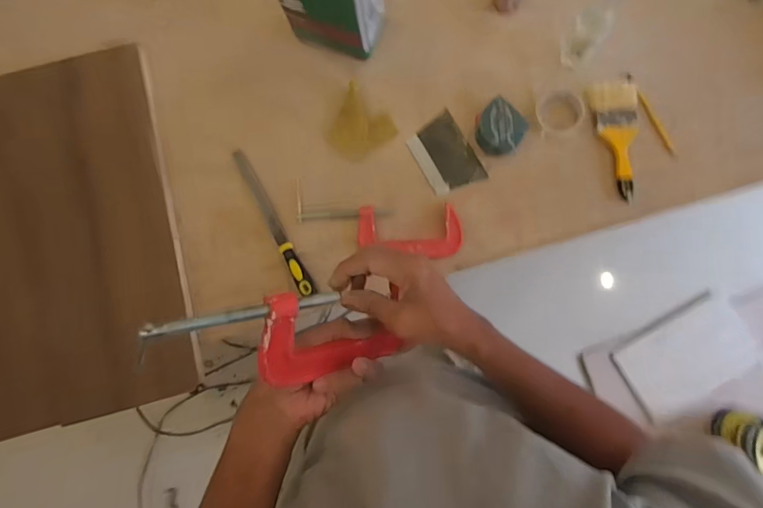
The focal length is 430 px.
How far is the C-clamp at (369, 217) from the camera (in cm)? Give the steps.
Edges: (298, 214), (463, 233)
True size across the line of sight ≈ 29.0 cm
Apparent size = √((463 − 298)² + (233 − 214)²) = 166 px
Distance = focal length × true size ÷ apparent size = 430 × 29.0 ÷ 166 = 75.1 cm
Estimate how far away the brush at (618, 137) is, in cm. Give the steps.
Edges: (597, 83), (630, 201)
True size across the line of sight ≈ 21.5 cm
Apparent size = √((630 − 597)² + (201 − 83)²) = 123 px
Distance = focal length × true size ÷ apparent size = 430 × 21.5 ÷ 123 = 75.2 cm
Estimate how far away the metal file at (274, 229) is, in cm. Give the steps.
Edges: (237, 149), (310, 295)
True size across the line of sight ≈ 28.2 cm
Apparent size = √((310 − 237)² + (295 − 149)²) = 163 px
Distance = focal length × true size ÷ apparent size = 430 × 28.2 ÷ 163 = 74.4 cm
